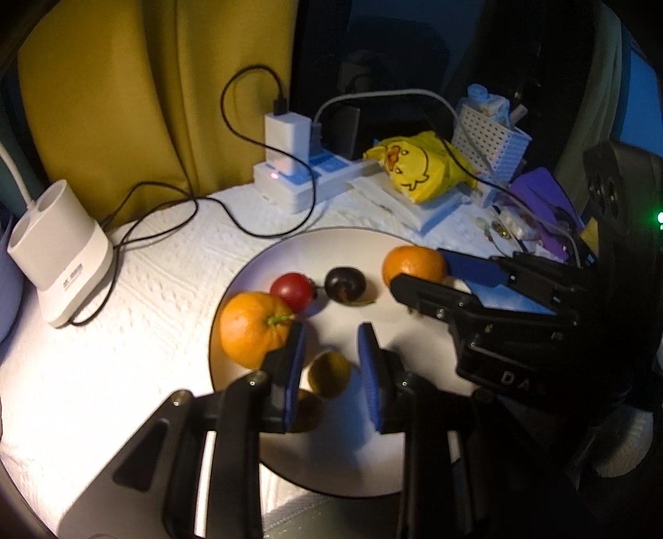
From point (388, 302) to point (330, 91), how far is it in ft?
0.909

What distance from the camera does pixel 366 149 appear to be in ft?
0.877

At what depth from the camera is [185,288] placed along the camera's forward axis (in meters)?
0.174

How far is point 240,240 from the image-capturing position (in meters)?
0.214

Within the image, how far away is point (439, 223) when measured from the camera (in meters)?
0.263

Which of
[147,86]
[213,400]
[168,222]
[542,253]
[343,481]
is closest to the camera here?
[213,400]

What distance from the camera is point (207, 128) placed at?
7.67 inches

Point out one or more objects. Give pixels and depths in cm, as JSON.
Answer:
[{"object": "small yellow-green fruit", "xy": [330, 373], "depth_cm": 12.2}, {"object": "mandarin", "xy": [414, 265], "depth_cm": 15.0}, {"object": "cherry tomato", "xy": [292, 290], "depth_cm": 15.1}, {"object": "dark cherry", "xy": [343, 282], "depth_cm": 16.2}, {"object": "yellow duck bag", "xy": [422, 169], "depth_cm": 22.9}, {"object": "white plate", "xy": [339, 253], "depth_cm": 19.0}]

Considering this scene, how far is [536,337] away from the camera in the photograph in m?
0.082

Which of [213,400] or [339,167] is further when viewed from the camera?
[339,167]

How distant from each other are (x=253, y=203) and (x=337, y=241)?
0.112 m

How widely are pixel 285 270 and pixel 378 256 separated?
0.072m

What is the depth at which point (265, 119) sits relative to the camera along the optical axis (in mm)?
212

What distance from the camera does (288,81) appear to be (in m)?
0.191

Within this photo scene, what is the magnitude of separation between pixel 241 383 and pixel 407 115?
1.090ft

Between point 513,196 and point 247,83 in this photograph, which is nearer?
point 247,83

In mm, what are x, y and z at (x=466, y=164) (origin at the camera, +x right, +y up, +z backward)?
(166, 126, -257)

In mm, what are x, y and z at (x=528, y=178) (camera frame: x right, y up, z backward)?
(342, 155, -317)
